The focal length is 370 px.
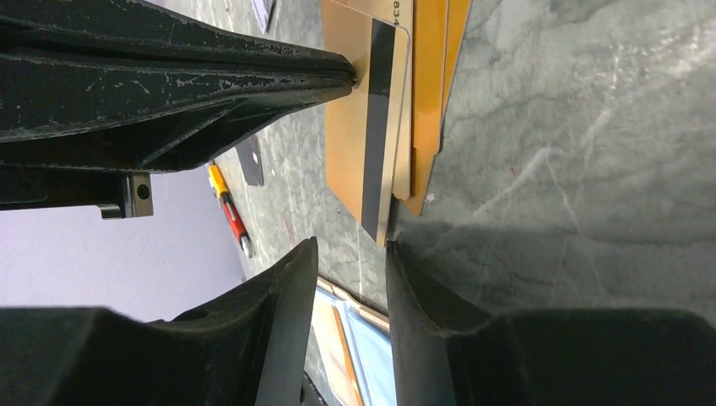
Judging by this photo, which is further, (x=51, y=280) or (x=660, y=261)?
(x=51, y=280)

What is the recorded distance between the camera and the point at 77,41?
0.289ft

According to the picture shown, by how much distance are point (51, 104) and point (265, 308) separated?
0.227ft

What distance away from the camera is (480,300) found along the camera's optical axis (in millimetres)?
113

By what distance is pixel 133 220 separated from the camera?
0.717 metres

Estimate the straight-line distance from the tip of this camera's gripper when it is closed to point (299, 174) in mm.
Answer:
102

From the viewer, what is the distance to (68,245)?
0.671 m

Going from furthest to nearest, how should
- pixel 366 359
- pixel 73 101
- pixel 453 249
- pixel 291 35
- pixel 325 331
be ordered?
1. pixel 325 331
2. pixel 366 359
3. pixel 291 35
4. pixel 453 249
5. pixel 73 101

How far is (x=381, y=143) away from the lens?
132mm

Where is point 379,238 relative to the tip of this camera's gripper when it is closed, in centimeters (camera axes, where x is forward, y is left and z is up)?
(0.9, -1.2, 0.2)

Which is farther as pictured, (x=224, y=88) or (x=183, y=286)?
(x=183, y=286)

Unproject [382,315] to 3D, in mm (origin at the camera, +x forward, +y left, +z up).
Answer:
(177, -8, -55)

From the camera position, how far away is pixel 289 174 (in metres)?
0.259

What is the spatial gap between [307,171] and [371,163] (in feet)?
0.290

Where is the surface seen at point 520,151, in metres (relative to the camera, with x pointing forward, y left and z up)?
(0.085, -0.036, 0.011)

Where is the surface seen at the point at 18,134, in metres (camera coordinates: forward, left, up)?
(0.081, 0.078, 0.015)

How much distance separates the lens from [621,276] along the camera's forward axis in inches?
2.84

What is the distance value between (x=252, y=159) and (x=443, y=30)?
286 mm

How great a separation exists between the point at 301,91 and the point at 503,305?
0.090 metres

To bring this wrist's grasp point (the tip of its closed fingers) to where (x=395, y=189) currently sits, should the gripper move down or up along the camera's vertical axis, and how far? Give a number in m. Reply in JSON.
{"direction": "up", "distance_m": 0.023}

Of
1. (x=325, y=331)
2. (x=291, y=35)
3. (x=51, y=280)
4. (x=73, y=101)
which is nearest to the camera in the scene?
(x=73, y=101)

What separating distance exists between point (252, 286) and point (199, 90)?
5.6cm

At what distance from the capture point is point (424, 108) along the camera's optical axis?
10.8 centimetres

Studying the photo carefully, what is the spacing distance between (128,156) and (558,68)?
13.2 cm

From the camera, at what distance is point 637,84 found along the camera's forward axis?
0.060 meters

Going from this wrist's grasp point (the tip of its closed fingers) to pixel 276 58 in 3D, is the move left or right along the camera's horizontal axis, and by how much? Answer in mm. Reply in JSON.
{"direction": "left", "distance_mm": 21}

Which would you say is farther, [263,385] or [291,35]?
[291,35]
